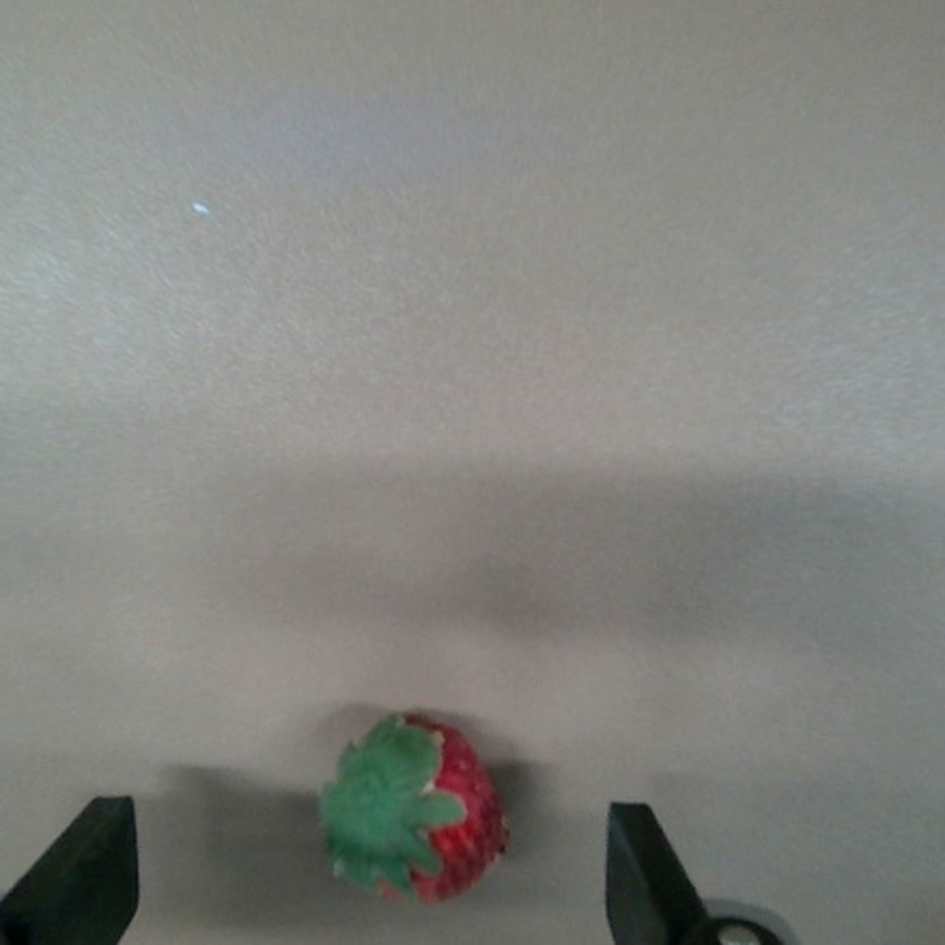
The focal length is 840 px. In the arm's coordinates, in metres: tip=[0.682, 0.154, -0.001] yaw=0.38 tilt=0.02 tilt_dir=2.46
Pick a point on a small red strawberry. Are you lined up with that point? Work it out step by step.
Small red strawberry: pixel (414, 823)
Spot straight below the gripper: (381, 823)
Gap right in the picture ~ 0.007 m
Gap up in the picture ~ 0.008 m
Picture right, in the arm's axes = (cos(yaw), sin(yaw)) = (cos(0.38), sin(0.38)) = (0.929, 0.371)
Picture up, in the arm's axes = (-sin(yaw), cos(yaw)) = (-0.371, 0.929)
Move = gap right * picture right + gap up * picture up = 0.007 * (0.929, 0.371) + 0.008 * (-0.371, 0.929) = (0.004, 0.010) m
New position = tip + move = (0.682, 0.154) + (0.004, 0.010) = (0.686, 0.164) m
Distance to move = sqrt(0.004**2 + 0.010**2) = 0.011 m
Lined up (within 0.02 m)? 0.011 < 0.02, so yes
